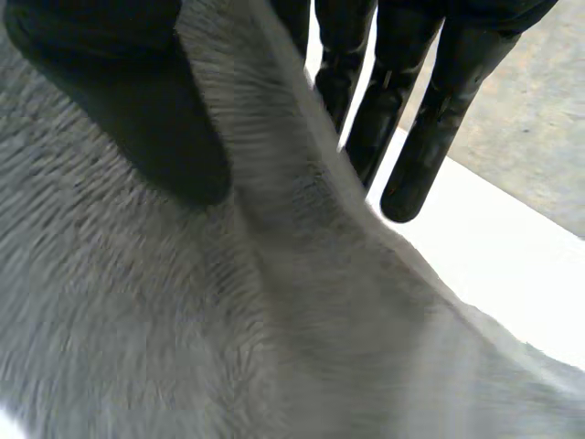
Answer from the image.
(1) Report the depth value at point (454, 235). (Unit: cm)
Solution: 44.4
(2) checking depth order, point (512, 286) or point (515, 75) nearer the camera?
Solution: point (512, 286)
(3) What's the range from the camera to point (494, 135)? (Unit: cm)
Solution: 62.7
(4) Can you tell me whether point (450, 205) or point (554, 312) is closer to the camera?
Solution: point (554, 312)
